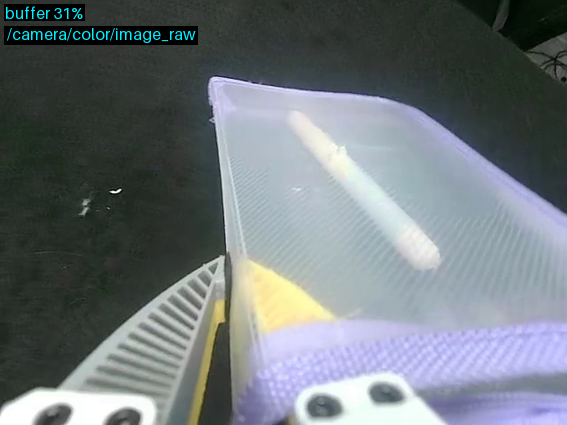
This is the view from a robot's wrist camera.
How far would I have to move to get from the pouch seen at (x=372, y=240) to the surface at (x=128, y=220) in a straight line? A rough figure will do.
15 cm

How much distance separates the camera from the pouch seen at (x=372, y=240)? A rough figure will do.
23 cm

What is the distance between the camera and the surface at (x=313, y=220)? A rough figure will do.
23 cm

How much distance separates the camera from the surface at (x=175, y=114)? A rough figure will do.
26 cm

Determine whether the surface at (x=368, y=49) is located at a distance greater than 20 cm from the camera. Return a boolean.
true

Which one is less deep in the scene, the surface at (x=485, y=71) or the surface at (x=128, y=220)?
the surface at (x=128, y=220)

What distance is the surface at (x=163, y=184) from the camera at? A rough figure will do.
25 cm

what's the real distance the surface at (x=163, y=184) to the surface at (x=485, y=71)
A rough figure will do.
28 cm

